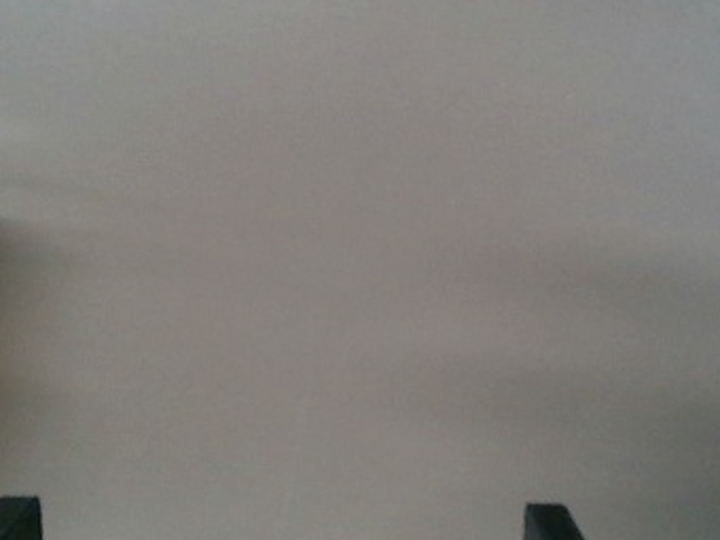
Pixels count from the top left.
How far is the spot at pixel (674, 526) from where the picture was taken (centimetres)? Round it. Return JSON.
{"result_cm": 60}
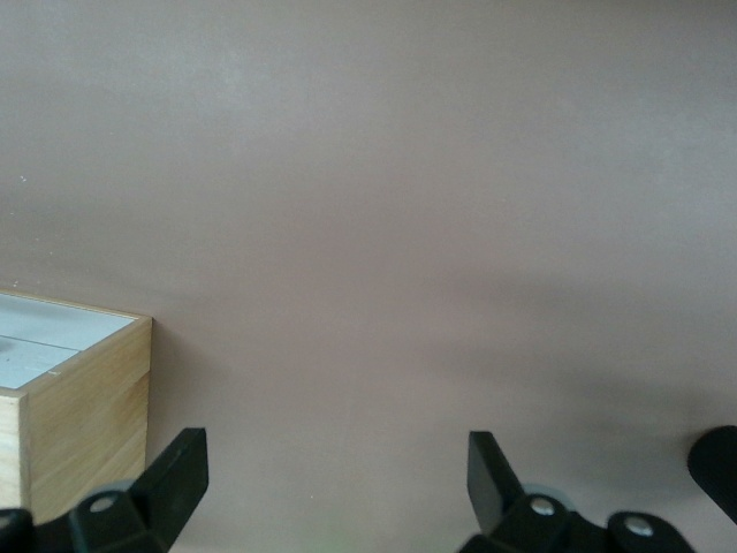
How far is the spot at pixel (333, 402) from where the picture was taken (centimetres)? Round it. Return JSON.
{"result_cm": 58}
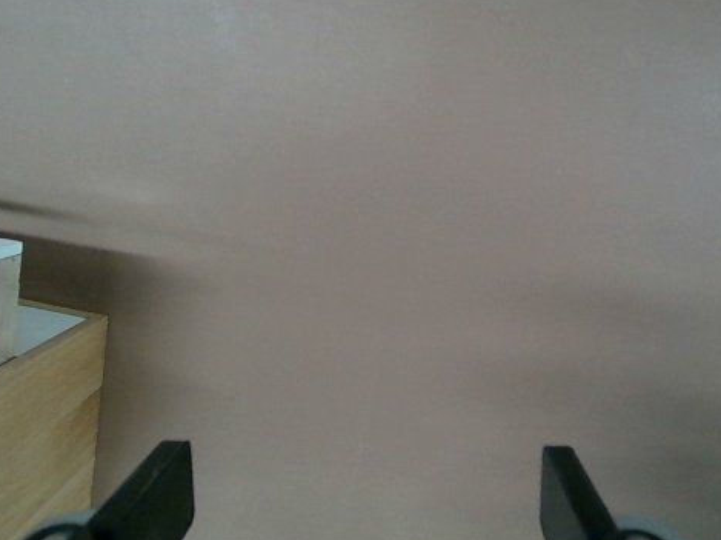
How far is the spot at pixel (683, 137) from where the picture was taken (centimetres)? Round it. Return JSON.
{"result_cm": 50}
